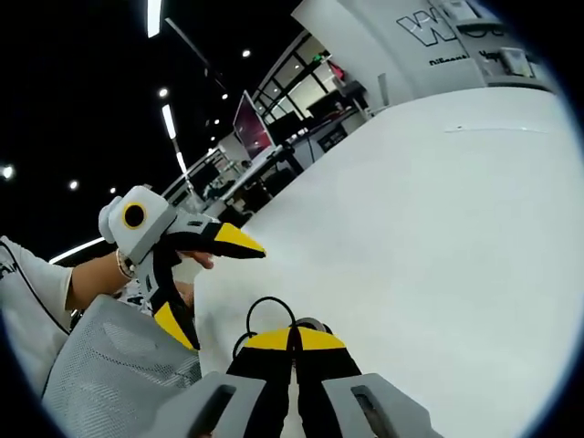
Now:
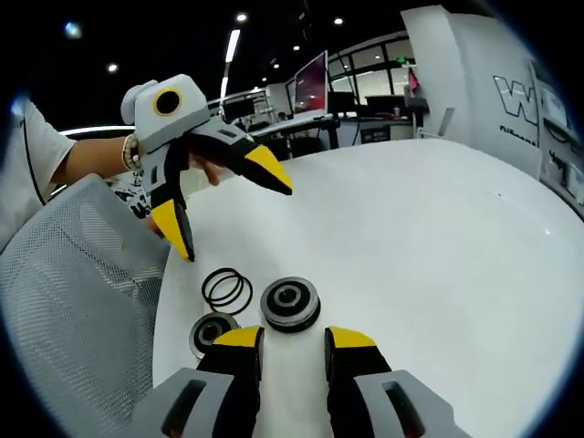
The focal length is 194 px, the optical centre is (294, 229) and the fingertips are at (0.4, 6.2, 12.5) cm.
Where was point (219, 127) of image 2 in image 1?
[187, 220]
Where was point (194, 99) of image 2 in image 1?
[155, 205]
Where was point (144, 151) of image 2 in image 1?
[133, 264]
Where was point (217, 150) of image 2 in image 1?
[193, 241]
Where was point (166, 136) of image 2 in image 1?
[146, 245]
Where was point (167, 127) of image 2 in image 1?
[143, 237]
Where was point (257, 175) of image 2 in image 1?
[232, 251]
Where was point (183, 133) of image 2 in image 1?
[160, 237]
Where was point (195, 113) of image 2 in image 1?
[161, 217]
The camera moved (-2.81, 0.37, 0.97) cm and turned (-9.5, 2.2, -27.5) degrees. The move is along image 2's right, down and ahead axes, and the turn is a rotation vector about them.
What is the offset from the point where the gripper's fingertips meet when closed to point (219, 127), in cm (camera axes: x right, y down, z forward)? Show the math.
Match in image 1: (187, 220)
Lens distortion: too large to triangulate
Depth by eye ≈ 16.1 cm
Right of the camera ≈ -7.4 cm
Down from the camera ≈ -10.1 cm
Offset = (right, down, depth) − fingertips = (-7.4, -10.1, 16.1) − (0.4, 6.2, 12.5) = (-7.8, -16.3, 3.6) cm
Would the fingertips close on that exact spot? no
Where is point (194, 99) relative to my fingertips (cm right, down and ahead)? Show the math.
Match in image 1: (155, 205)
Lens distortion: too large to triangulate
Depth by eye ≈ 13.6 cm
Right of the camera ≈ -9.6 cm
Down from the camera ≈ -12.4 cm
Offset = (right, down, depth) − fingertips = (-9.6, -12.4, 13.6) − (0.4, 6.2, 12.5) = (-10.0, -18.6, 1.1) cm
Would the fingertips close on that exact spot? no
